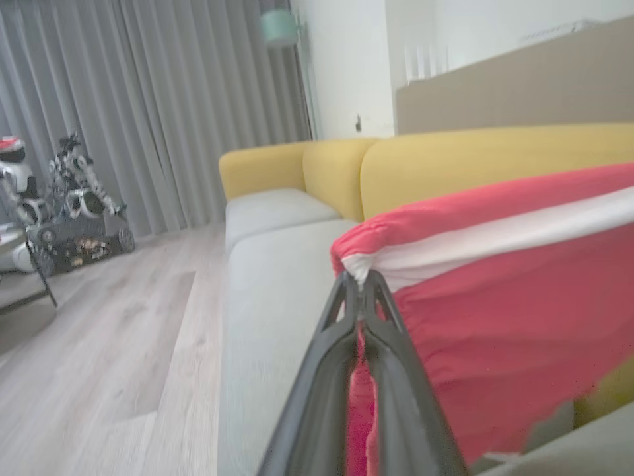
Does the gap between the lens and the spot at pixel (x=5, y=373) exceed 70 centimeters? Yes.
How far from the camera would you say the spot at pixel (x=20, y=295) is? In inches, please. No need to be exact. 87 inches.
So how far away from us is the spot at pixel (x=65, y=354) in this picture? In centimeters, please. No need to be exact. 142 centimeters.
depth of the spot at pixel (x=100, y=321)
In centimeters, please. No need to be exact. 166 centimeters.
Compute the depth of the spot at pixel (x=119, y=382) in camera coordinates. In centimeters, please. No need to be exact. 116 centimeters.
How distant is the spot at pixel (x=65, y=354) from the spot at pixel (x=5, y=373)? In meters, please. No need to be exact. 0.21 meters.
